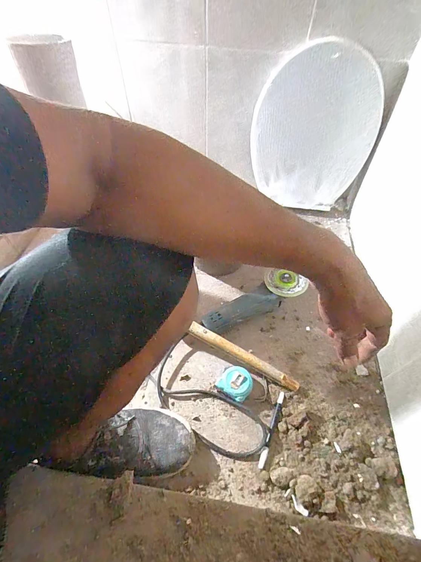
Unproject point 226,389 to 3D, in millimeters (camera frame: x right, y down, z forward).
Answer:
(34, 225, 574)

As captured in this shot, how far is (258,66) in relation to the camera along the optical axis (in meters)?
0.78

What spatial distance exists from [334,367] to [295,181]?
1.895 feet

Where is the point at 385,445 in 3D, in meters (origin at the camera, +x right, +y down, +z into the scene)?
(0.330, 0.309, 0.523)

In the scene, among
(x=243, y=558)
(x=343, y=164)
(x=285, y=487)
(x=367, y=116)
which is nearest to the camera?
(x=243, y=558)

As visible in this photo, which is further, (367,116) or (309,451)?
(367,116)

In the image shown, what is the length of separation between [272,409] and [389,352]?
27.4 centimetres

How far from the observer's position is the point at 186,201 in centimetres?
24.5

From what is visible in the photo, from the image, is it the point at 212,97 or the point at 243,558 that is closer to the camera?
the point at 243,558

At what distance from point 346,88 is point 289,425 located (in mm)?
824

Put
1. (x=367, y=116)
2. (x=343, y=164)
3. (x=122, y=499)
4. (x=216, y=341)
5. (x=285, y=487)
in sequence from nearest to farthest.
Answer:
(x=122, y=499) → (x=285, y=487) → (x=216, y=341) → (x=367, y=116) → (x=343, y=164)

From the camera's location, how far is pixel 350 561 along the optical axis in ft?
1.21

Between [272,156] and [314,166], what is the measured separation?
0.13 m

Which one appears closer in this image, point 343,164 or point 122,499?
point 122,499

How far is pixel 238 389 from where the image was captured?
571mm

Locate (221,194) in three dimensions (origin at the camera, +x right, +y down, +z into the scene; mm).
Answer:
(10, -77, 248)

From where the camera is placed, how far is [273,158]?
87.1 cm

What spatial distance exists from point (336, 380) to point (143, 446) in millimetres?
414

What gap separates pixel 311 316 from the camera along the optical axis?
0.69m

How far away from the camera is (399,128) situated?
74.6 centimetres

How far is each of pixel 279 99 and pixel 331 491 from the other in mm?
906

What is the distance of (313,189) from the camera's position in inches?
34.44

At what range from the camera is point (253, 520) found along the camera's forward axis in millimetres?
403
